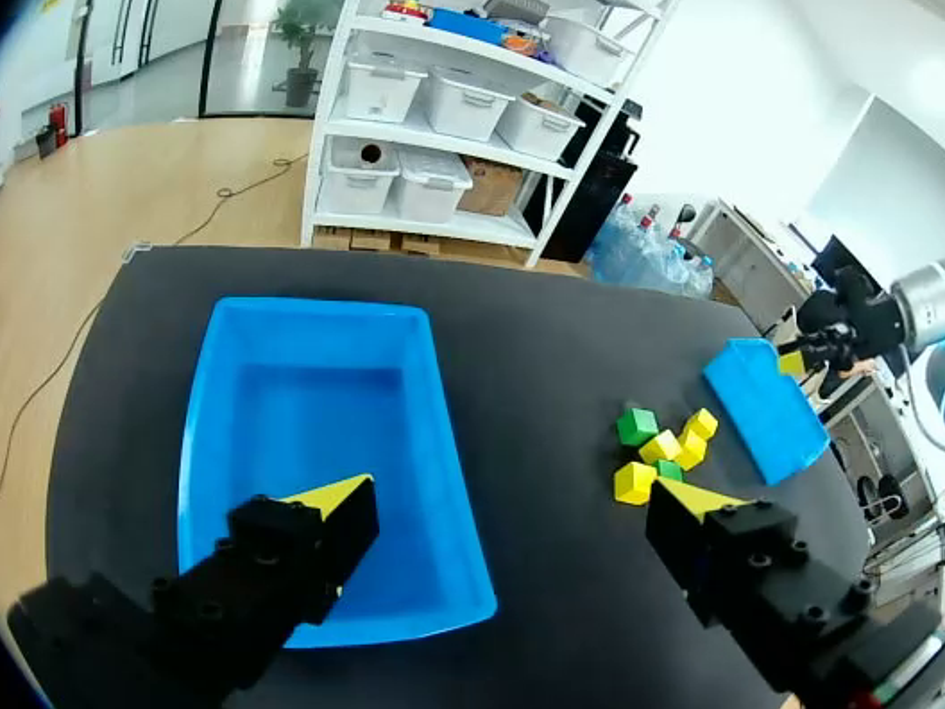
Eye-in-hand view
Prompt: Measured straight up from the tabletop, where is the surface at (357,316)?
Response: It's 2.5 inches up.

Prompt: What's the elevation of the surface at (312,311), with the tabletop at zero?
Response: Its height is 2.6 inches.

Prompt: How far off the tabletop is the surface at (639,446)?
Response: Its height is 0.0 inches.

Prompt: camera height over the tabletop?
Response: It's 10.8 inches up.

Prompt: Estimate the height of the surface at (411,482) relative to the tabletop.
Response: Its height is 0.0 inches.

